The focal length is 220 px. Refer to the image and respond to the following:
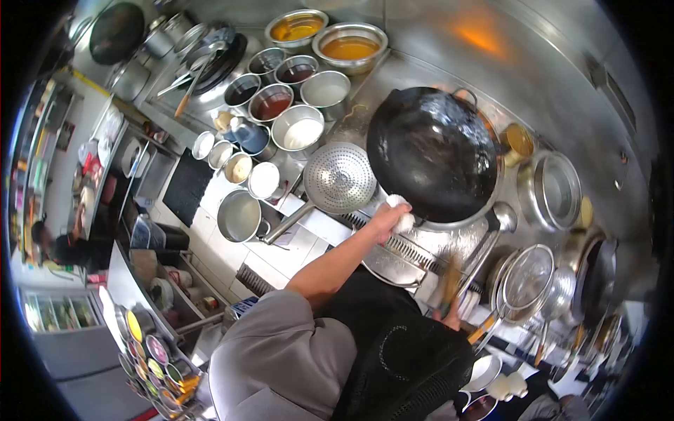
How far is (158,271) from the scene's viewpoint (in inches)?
40.53

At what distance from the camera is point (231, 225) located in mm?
991

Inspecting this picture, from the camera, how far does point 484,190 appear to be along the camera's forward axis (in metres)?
0.59

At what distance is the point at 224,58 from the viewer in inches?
31.18

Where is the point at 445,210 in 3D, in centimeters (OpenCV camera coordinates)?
(33.5, 0.5, 60.4)

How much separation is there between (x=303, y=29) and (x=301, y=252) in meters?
1.43

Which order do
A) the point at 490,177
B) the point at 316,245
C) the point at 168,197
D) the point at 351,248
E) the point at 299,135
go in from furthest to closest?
the point at 168,197, the point at 316,245, the point at 299,135, the point at 490,177, the point at 351,248

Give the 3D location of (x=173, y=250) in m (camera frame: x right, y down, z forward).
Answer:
(-1.377, 0.352, 1.425)

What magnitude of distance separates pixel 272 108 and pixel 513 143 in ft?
3.15

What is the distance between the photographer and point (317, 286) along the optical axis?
41.2cm

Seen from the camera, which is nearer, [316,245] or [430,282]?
[430,282]

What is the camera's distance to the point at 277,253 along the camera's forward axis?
1567 millimetres

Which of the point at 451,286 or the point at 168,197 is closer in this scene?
the point at 451,286

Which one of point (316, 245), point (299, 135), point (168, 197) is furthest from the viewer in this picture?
point (168, 197)

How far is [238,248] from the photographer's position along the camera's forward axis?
5.322 ft

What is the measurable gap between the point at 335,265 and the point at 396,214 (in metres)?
0.19

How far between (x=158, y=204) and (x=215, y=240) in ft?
3.19

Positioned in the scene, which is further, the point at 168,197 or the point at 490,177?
the point at 168,197

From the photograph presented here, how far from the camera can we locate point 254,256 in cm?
160.4

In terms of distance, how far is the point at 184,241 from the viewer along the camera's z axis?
1617 millimetres

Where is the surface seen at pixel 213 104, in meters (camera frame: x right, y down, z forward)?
(-0.691, -0.590, 0.972)

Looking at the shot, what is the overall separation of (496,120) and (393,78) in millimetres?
531

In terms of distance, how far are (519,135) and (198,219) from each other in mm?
2371
